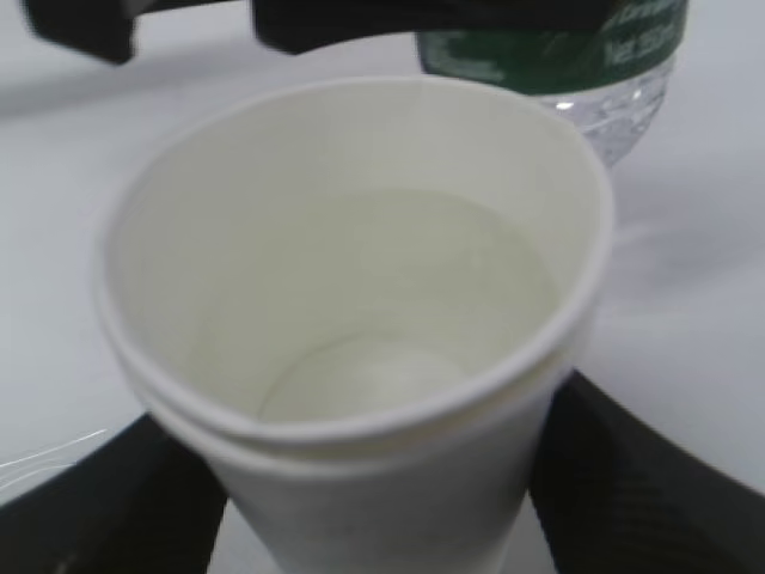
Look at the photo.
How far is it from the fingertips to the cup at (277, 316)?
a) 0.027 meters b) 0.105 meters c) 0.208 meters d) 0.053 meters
a)
